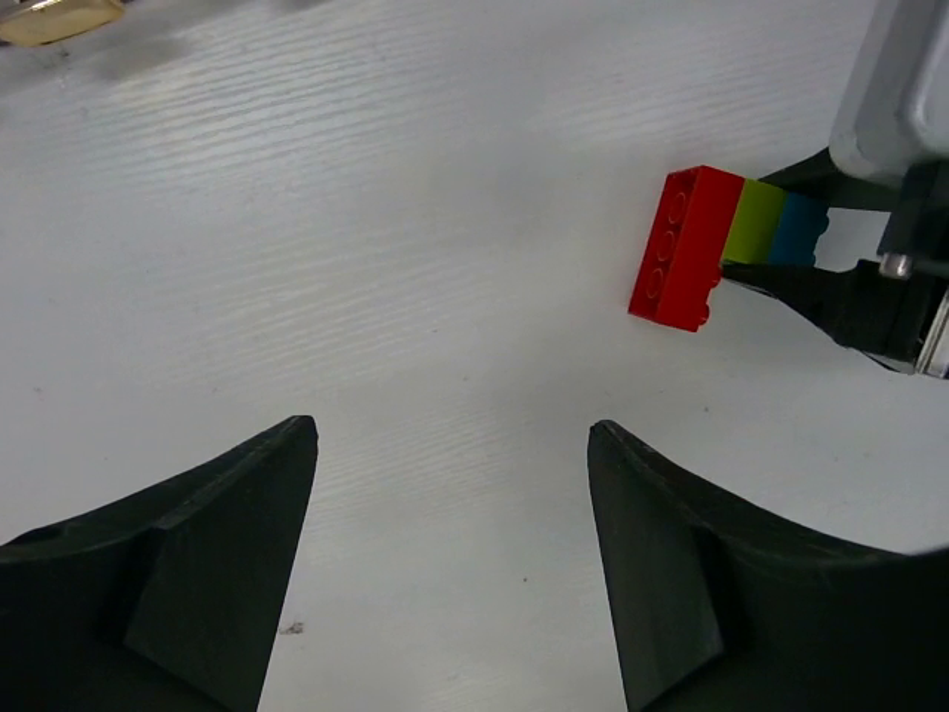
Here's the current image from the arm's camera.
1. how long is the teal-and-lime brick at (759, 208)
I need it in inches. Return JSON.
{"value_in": 1.2}
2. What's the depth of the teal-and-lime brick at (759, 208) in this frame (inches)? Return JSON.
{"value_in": 9.0}
